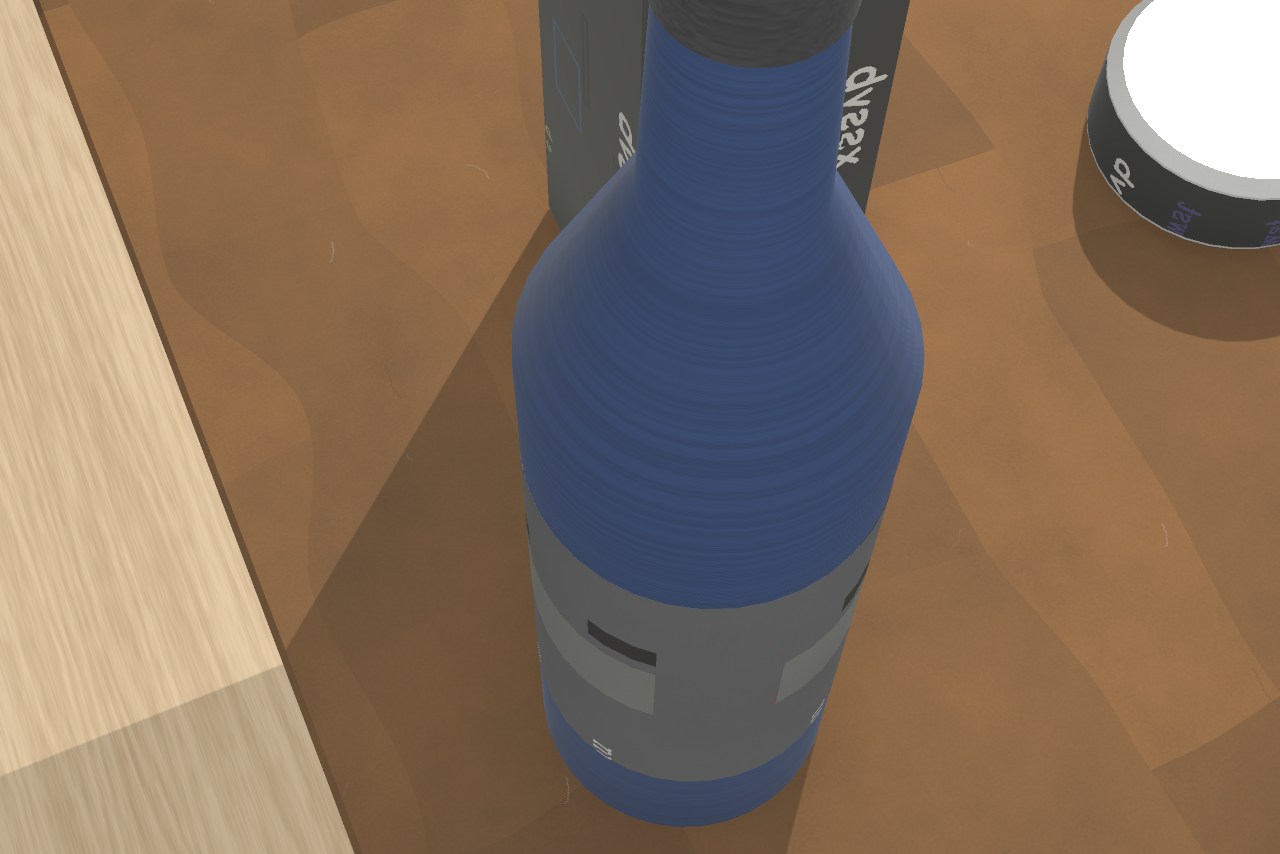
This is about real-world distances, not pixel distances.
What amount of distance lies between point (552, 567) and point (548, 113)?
0.193m

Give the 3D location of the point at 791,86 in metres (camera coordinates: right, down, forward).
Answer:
(0.021, -0.047, 0.256)

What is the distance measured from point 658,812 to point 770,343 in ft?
0.697

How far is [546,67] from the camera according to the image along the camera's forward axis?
0.515 metres

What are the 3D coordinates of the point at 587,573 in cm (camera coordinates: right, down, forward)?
(-1.0, 2.9, 36.4)

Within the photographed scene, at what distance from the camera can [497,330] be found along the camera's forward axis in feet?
1.838

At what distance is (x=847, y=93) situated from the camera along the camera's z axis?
46.8 centimetres

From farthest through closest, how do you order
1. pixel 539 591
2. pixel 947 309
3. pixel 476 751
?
1. pixel 947 309
2. pixel 476 751
3. pixel 539 591

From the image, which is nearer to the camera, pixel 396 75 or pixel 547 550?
pixel 547 550

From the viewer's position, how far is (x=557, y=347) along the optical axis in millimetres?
324

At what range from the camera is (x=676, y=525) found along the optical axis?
32.6 cm

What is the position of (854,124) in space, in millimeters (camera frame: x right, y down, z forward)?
(55, -78, 482)

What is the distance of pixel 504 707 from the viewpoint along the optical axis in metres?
0.505

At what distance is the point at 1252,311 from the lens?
0.567m

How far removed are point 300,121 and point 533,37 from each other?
81 millimetres

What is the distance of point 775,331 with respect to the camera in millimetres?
300

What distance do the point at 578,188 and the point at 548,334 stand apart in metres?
0.211

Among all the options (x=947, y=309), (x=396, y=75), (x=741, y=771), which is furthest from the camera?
(x=396, y=75)

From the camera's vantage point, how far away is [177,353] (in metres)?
0.555

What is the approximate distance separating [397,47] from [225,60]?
0.056 m

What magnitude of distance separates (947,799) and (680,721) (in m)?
0.112

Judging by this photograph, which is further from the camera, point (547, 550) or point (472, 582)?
point (472, 582)

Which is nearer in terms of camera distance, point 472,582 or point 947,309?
point 472,582
